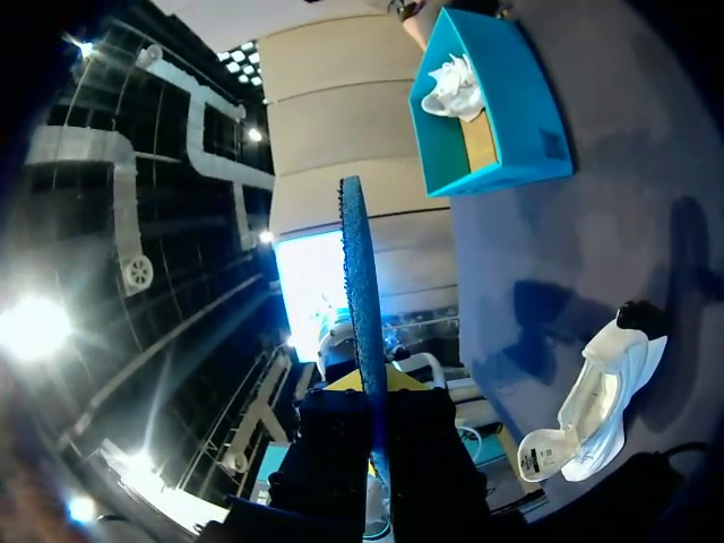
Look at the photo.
closer one (pixel (186, 275), pixel (218, 209)): Pixel (186, 275)
pixel (209, 221)/pixel (290, 95) closer to camera: Pixel (290, 95)
more distant of pixel (231, 364) / pixel (403, 334): Pixel (231, 364)
pixel (336, 181) depth: 195 centimetres
Distance (pixel (209, 221), pixel (186, 275)): 120 centimetres
